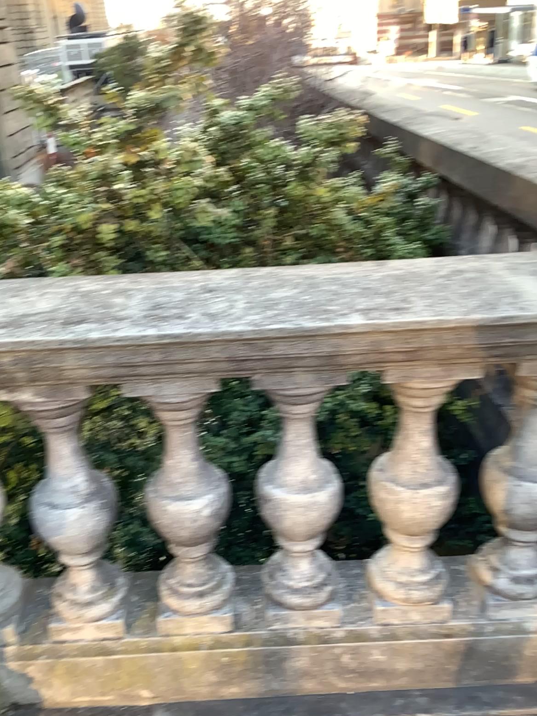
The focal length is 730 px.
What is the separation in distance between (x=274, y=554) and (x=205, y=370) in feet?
2.12

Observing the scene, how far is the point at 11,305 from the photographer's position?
1.45 m

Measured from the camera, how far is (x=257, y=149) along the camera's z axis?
2843 millimetres

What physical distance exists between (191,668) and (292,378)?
839 millimetres

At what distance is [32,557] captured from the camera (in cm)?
216

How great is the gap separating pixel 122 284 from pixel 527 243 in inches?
82.2

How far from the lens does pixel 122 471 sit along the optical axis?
2577 mm

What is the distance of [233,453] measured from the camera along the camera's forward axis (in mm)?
2600

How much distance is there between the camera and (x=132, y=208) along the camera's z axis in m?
2.22

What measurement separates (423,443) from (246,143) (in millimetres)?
1589

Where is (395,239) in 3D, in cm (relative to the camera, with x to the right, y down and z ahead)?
(55, -51, 318)

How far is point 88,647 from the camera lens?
70.9 inches

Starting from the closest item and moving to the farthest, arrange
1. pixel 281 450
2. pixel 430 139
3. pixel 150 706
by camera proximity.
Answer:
pixel 281 450, pixel 150 706, pixel 430 139

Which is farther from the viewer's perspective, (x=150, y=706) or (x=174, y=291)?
(x=150, y=706)

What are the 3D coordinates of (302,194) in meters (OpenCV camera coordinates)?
(0.13, -0.64, 2.89)

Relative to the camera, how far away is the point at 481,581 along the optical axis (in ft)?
5.97

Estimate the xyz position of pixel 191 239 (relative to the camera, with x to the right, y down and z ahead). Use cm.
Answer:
(-26, -40, 250)

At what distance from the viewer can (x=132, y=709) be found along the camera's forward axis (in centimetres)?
183

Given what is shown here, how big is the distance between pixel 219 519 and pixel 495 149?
6.86 feet

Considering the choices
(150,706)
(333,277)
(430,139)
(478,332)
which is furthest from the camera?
(430,139)

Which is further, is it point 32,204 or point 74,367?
point 32,204

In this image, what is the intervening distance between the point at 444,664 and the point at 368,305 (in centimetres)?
102

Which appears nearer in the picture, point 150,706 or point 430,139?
point 150,706
